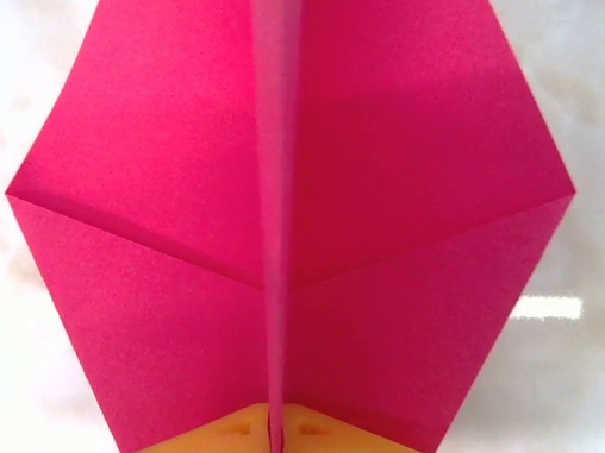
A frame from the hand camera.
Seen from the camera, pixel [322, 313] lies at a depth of 95 millimetres.
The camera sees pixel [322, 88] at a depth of 97 millimetres.
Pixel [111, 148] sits 103 millimetres from the camera.
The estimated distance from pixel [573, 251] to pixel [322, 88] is 75 millimetres.
